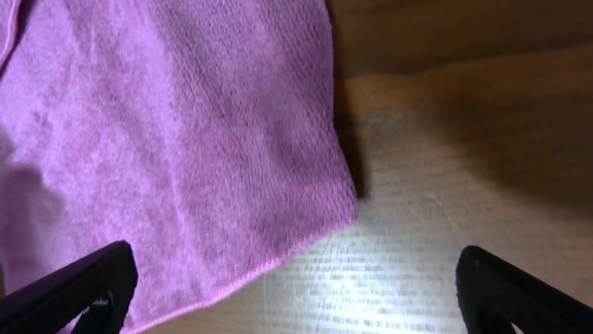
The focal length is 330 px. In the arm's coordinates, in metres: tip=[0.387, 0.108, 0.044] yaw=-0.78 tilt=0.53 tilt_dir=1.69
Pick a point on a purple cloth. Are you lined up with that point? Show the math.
Purple cloth: at (153, 139)
Spot straight below the gripper: (340, 221)
Offset right in the image ~ -0.112 m
Offset up in the image ~ 0.029 m
Image right, in the arm's axes = (cos(yaw), sin(yaw)) = (cos(-0.78), sin(-0.78)) = (0.711, -0.703)
Image up, in the arm's axes = (-sin(yaw), cos(yaw)) = (0.703, 0.711)
Move = offset right * image right + offset up * image up = -0.112 * (0.711, -0.703) + 0.029 * (0.703, 0.711) = (-0.059, 0.099) m
New position = tip + move = (0.387, 0.108) + (-0.059, 0.099) = (0.328, 0.207) m
Length of the move = sqrt((-0.059)**2 + 0.099**2) = 0.115 m
Lined up (within 0.02 m)? 0.115 >= 0.02, so no
